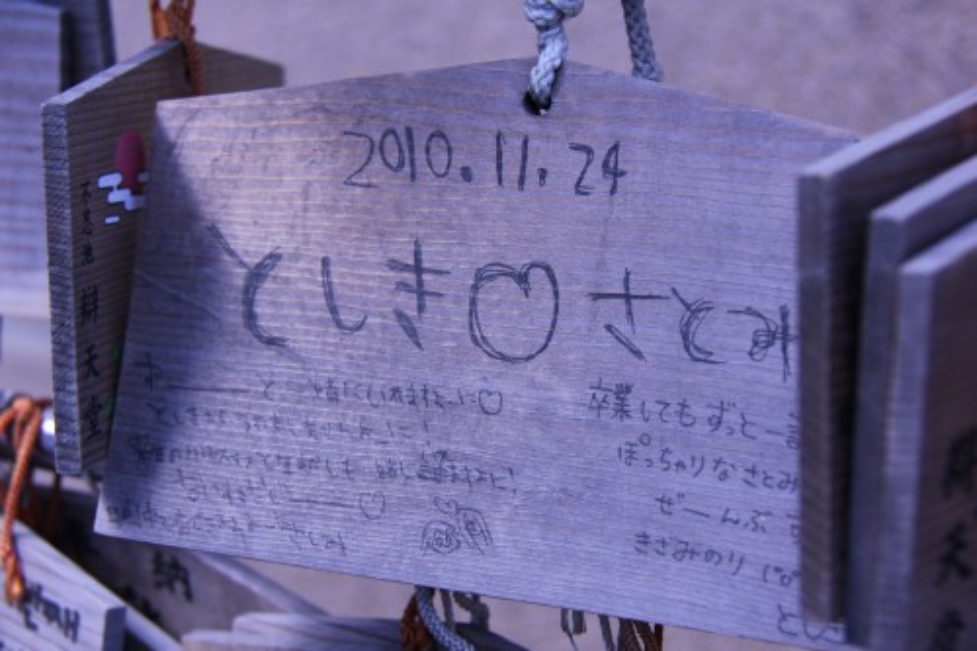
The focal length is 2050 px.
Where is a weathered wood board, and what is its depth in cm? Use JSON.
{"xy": [479, 343], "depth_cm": 40.3}
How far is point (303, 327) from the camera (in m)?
0.42
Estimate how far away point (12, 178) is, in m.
0.53
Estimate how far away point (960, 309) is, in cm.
32.8
